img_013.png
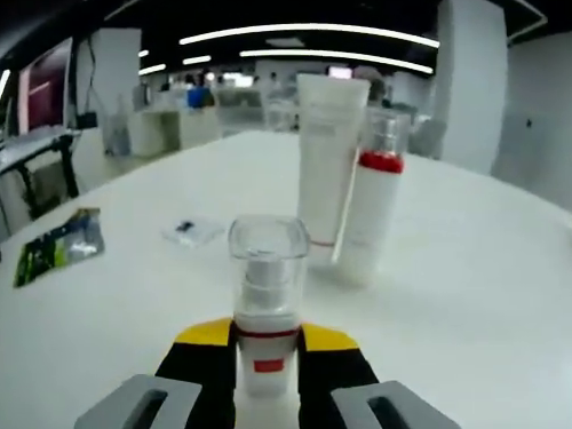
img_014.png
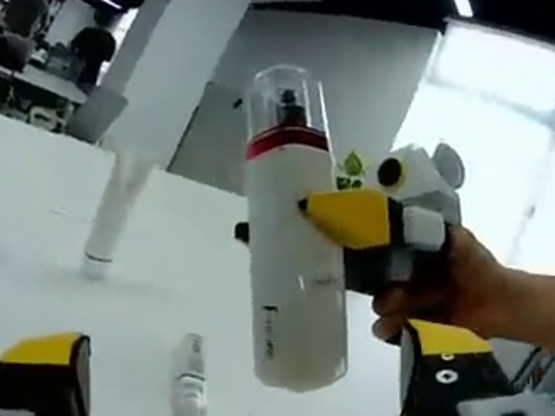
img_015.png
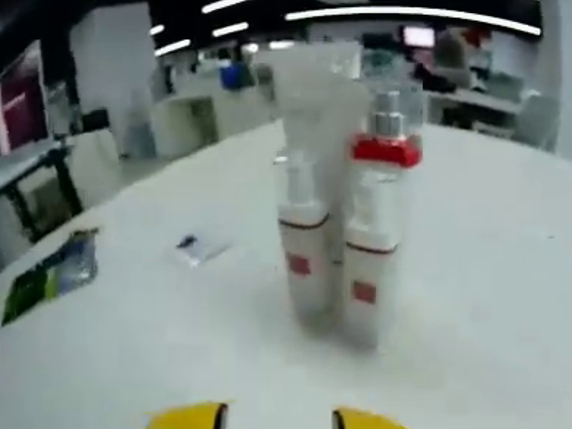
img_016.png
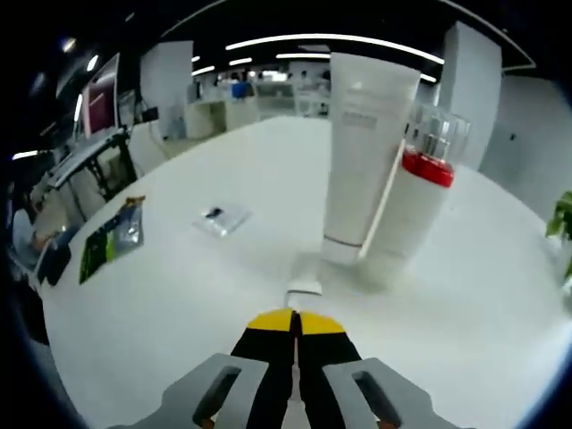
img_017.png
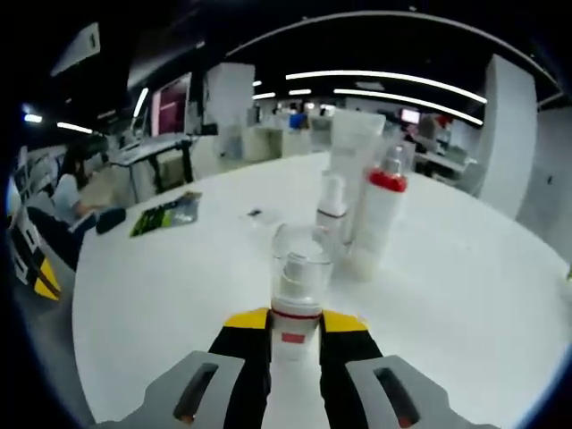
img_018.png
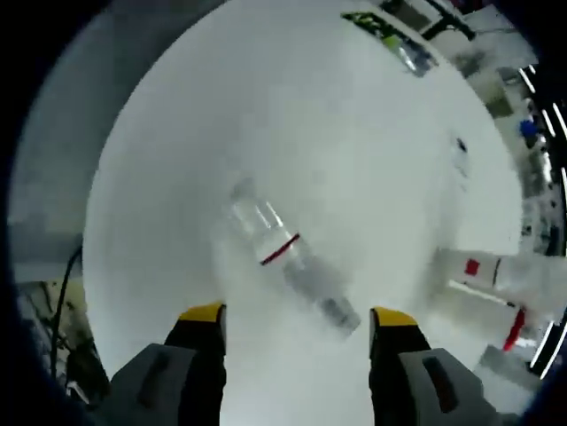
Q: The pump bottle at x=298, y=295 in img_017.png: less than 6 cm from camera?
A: no
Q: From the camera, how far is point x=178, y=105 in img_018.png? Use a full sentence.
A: Point x=178, y=105 in img_018.png appears at a camera distance of 10.4 cm.
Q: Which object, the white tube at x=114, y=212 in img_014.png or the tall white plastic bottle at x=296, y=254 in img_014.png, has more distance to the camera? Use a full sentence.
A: Between the tall white plastic bottle at x=296, y=254 in img_014.png and the white tube at x=114, y=212 in img_014.png, the one that lies farther from the camera is the white tube.
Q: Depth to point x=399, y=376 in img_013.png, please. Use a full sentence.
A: The image puts point x=399, y=376 in img_013.png at a depth of 13.8 cm.
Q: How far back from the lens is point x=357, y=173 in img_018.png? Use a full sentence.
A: The scene depth at point x=357, y=173 in img_018.png is 13.8 cm.
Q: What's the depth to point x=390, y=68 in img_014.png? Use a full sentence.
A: The depth of point x=390, y=68 in img_014.png is 277.9 cm.
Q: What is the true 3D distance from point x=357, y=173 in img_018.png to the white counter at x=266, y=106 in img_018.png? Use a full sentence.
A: The distance separating point x=357, y=173 in img_018.png and the white counter at x=266, y=106 in img_018.png is roughly 8.7 cm.
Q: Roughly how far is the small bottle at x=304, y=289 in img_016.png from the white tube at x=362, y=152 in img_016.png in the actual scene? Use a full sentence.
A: From the small bottle at x=304, y=289 in img_016.png to the white tube at x=362, y=152 in img_016.png it is 12.7 cm.
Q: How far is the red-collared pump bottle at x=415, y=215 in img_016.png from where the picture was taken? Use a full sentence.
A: The red-collared pump bottle at x=415, y=215 in img_016.png lies at roughly 11.1 cm from the camera.
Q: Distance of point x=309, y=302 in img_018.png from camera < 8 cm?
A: no
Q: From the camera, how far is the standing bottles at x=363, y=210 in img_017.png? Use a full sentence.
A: The standing bottles at x=363, y=210 in img_017.png has a depth from the camera of 18.8 cm.
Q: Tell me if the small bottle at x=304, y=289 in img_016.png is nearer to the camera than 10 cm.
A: no
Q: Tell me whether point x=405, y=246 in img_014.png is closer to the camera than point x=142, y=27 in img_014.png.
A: yes
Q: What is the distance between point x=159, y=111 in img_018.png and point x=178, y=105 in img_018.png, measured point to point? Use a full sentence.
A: Taking depth into account, point x=159, y=111 in img_018.png and point x=178, y=105 in img_018.png are 1.7 cm apart.
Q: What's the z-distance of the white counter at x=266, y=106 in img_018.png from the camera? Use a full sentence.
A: The distance from the camera to the white counter at x=266, y=106 in img_018.png is 12.0 cm.
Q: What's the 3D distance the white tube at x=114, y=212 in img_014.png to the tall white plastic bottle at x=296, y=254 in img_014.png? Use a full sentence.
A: Measured in 3D, the distance from the white tube at x=114, y=212 in img_014.png to the tall white plastic bottle at x=296, y=254 in img_014.png is 32.8 cm.
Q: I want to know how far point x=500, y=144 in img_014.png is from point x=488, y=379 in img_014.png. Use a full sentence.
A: Between point x=500, y=144 in img_014.png and point x=488, y=379 in img_014.png, the distance is 268.2 cm.
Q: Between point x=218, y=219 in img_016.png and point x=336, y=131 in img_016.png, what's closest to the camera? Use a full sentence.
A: For point x=218, y=219 in img_016.png versus point x=336, y=131 in img_016.png, closer to the camera is point x=336, y=131 in img_016.png.
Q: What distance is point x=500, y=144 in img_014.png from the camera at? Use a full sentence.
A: Judging by eye, point x=500, y=144 in img_014.png is 219.7 cm from the camera.
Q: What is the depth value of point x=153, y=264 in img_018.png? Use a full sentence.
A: Point x=153, y=264 in img_018.png appears at a camera distance of 10.6 cm.
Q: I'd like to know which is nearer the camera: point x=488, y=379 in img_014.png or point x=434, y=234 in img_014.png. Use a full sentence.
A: Between point x=488, y=379 in img_014.png and point x=434, y=234 in img_014.png, the one closer to the camera is point x=488, y=379 in img_014.png.
